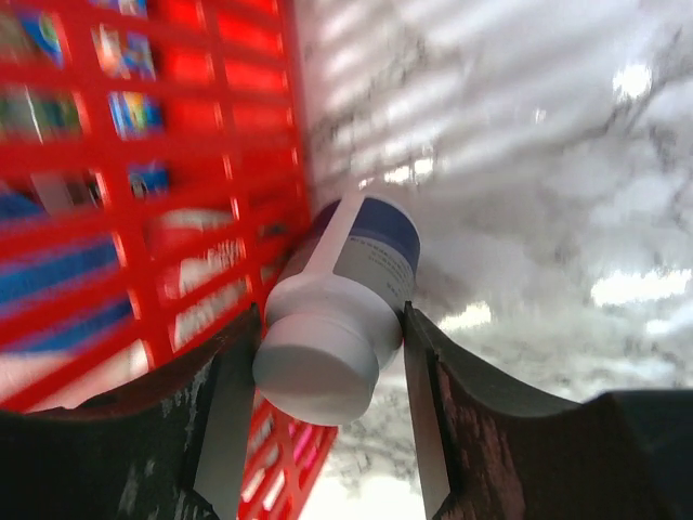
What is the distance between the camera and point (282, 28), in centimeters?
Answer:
Approximately 17.6 cm
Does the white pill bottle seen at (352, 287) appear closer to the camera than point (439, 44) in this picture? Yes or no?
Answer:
Yes
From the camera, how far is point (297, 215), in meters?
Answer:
Approximately 0.198 m
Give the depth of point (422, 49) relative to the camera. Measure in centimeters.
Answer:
Approximately 17.0 cm
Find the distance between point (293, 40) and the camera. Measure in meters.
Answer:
Approximately 0.188 m
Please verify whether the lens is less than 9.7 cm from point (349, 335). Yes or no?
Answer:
No
